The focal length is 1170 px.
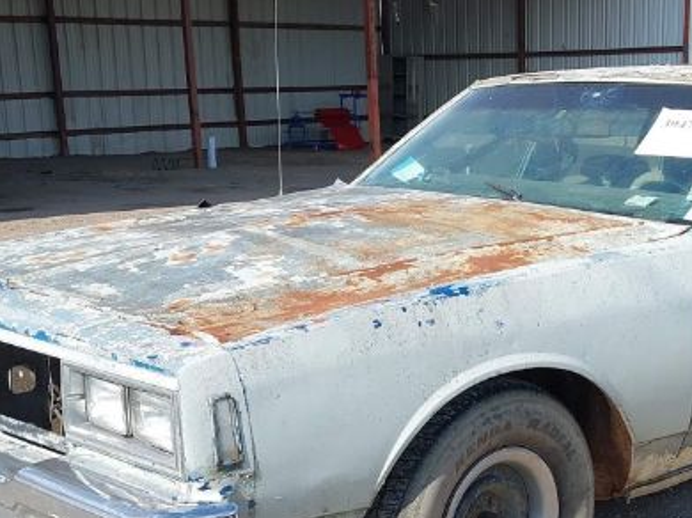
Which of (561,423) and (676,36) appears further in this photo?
(676,36)

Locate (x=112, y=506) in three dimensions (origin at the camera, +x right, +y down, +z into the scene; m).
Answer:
(-0.51, 0.55, 2.62)

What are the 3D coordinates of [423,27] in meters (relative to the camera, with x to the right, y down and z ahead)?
(1.75, -5.12, 26.64)

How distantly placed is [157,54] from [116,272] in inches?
805

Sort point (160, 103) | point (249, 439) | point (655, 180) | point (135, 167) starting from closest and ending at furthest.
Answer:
point (249, 439) < point (655, 180) < point (135, 167) < point (160, 103)

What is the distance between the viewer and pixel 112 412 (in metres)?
2.79

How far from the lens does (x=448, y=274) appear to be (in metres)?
3.11

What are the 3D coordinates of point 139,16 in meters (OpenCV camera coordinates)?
(-3.74, -4.41, 22.76)

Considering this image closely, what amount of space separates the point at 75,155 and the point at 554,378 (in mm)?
19624

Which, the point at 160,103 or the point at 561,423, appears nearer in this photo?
the point at 561,423

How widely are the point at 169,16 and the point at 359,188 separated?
764 inches

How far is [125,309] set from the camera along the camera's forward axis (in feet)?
9.71

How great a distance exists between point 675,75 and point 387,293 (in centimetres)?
189

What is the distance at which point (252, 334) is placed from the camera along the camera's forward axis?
2.70 metres

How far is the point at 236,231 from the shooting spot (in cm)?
375

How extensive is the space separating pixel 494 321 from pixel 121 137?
2038 cm

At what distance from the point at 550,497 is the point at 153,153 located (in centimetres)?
2016

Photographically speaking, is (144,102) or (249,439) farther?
(144,102)

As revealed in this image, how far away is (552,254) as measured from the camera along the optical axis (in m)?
3.30

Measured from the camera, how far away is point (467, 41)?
84.7ft

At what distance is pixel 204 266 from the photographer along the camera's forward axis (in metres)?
3.29

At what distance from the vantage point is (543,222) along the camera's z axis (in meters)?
3.69

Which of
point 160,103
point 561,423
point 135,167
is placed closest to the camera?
point 561,423
